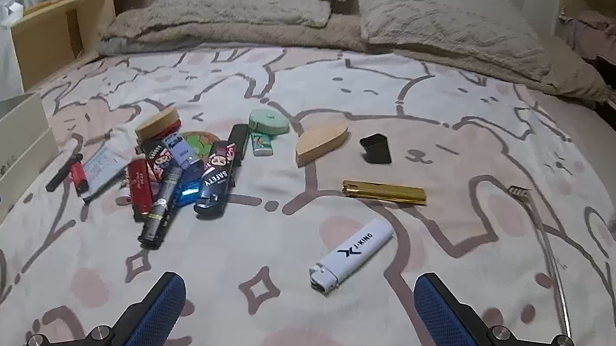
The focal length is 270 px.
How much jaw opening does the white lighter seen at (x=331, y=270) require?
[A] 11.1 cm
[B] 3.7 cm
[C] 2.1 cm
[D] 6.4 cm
C
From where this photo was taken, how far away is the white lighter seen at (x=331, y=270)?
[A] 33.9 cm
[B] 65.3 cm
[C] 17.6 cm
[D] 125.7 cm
C
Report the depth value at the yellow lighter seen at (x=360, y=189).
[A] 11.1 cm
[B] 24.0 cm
B
